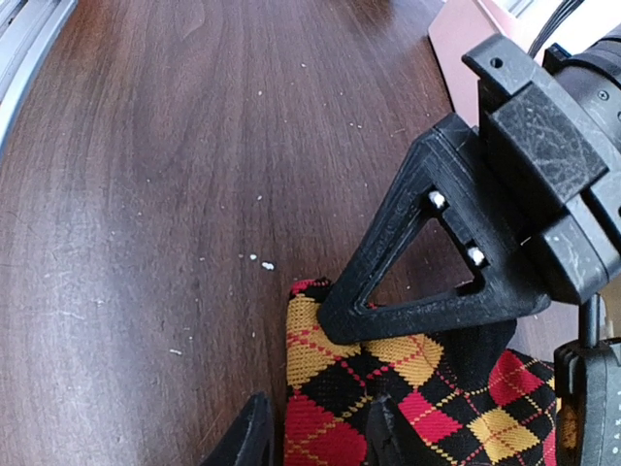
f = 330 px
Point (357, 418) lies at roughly 10.0 centimeters from the camera.
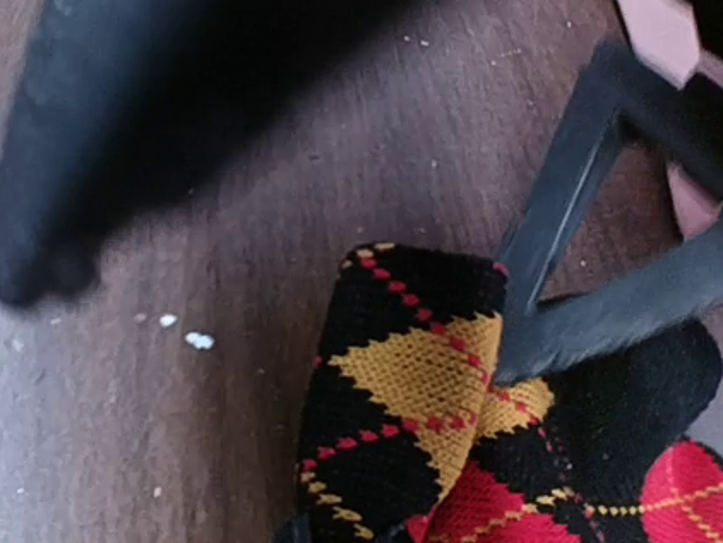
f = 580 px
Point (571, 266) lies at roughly 15.1 centimeters from the camera.
